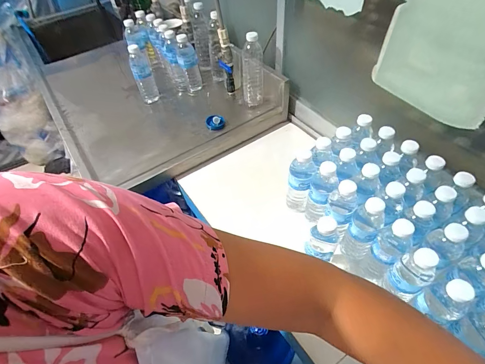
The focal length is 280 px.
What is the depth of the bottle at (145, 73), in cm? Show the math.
Opposite edges: (132, 44), (152, 103)
Real size ≈ 20.1 cm
Size in the image = sqrt((152 - 132)^2 + (103 - 44)^2) = 62 px
Depth = focal length * real size / size in the image = 280 * 20.1 / 62 = 90.8 cm
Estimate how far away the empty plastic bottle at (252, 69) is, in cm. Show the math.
Opposite edges: (252, 31), (252, 107)
Real size ≈ 22.9 cm
Size in the image = 107 - 31 = 76 px
Depth = focal length * real size / size in the image = 280 * 22.9 / 76 = 84.4 cm
